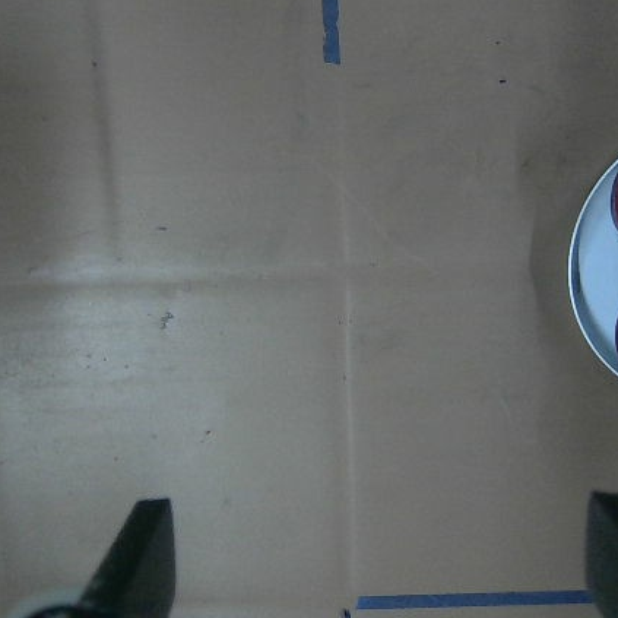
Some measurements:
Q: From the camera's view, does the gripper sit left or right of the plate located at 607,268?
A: left
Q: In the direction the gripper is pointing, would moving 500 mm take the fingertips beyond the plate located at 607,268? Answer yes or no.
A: yes
